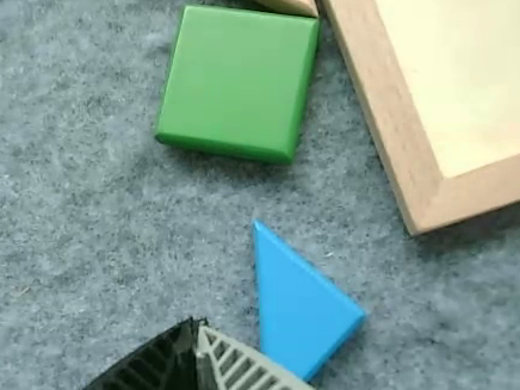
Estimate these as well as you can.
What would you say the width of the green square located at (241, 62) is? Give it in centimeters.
3.4 centimeters.
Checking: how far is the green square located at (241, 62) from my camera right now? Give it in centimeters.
13.3 centimeters.
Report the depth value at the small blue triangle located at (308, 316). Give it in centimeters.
12.5 centimeters.
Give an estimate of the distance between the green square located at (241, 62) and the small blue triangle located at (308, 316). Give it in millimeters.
64 millimeters.
